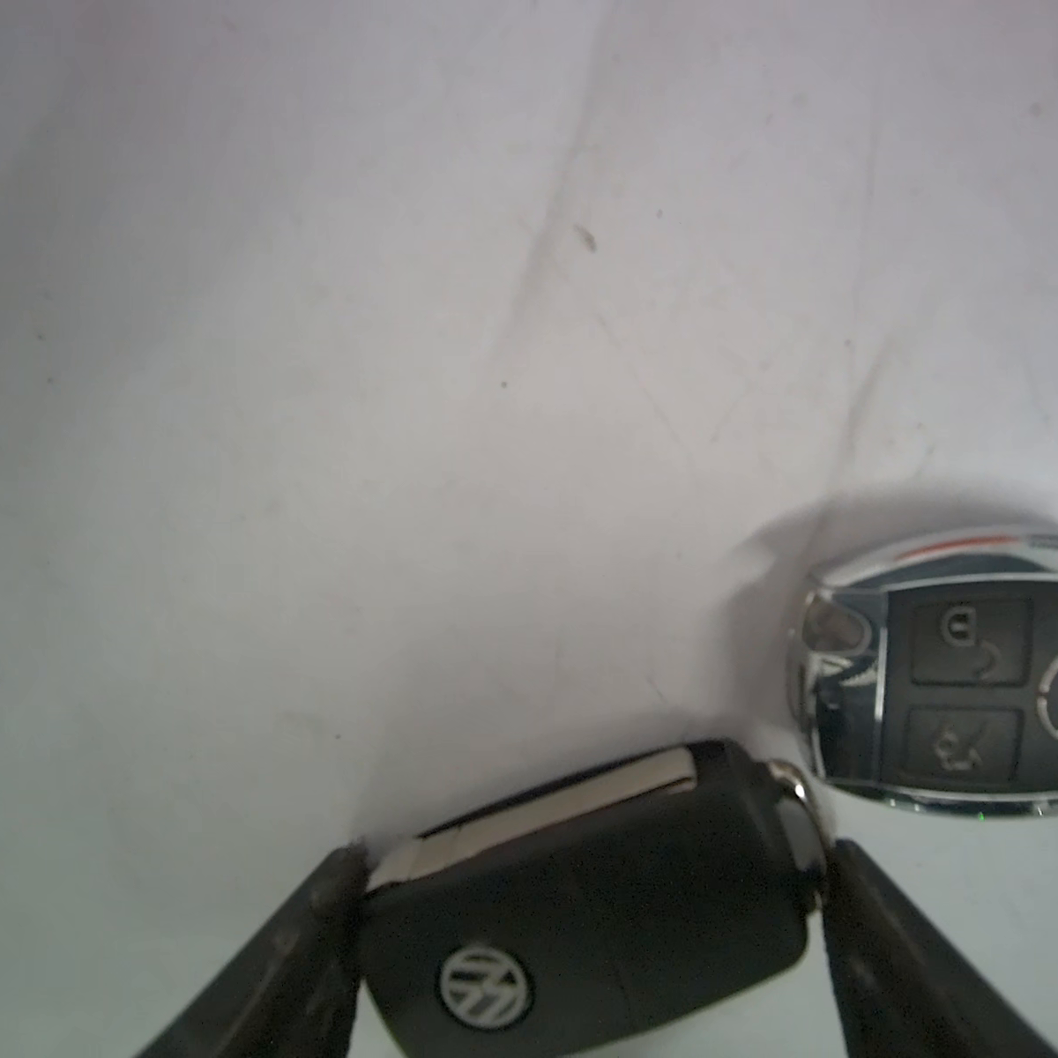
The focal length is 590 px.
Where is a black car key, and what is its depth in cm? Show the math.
Position in the image: (616, 897)
Edge pixels: (366, 984), (808, 837)
Span in pixels = √((808 − 366)² + (984 − 837)²) = 466 px
Physical span ≈ 6.4 cm
Depth = focal length × physical span ÷ span in pixels = 590 × 6.4 ÷ 466 = 8.1 cm
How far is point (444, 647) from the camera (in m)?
0.089
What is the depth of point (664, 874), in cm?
7.7
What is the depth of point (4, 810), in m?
0.096
